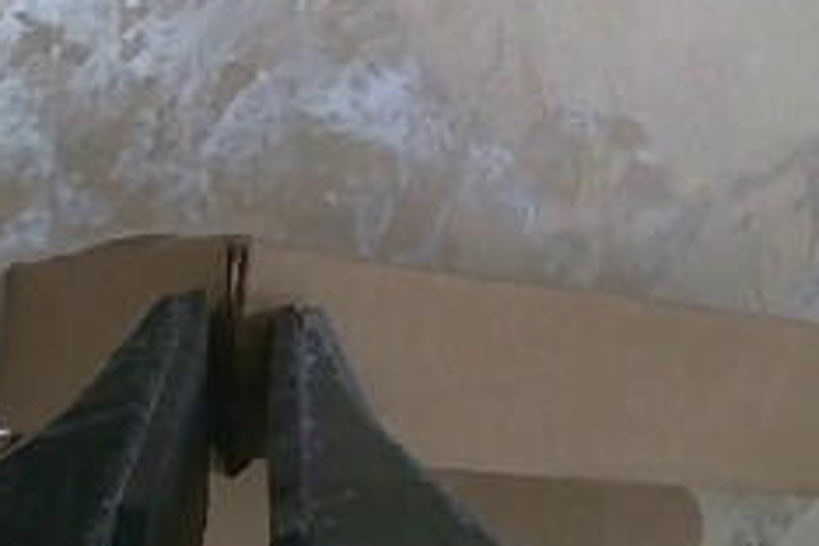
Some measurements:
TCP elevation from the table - 7.9 cm
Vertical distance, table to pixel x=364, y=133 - 0.0 cm
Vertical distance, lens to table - 21.2 cm
